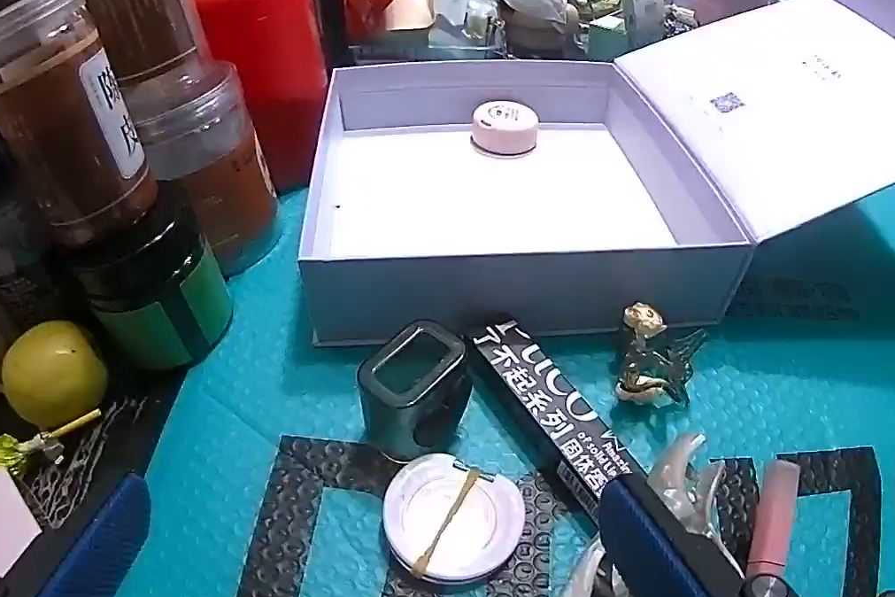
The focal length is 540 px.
If the red canister were put where the white round lid is and the white round lid where the red canister is, would the white round lid be moving away from the camera?

yes

Suppose a depth sensor's output is colored so far things are bright and near things are dark. Which of the gold flower ornament or the red canister shows up darker?

the gold flower ornament

Which way would a fan aimed from the white round lid at the pink tube push the air, right or left as seen by the camera?

right

If someone said the gold flower ornament is to the right of the white round lid in this photo, would they be right?

yes

